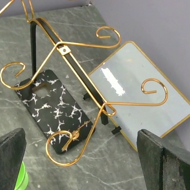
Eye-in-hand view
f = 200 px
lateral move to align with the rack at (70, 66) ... Left 1.2 inches
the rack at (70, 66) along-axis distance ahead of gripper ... 8.1 inches
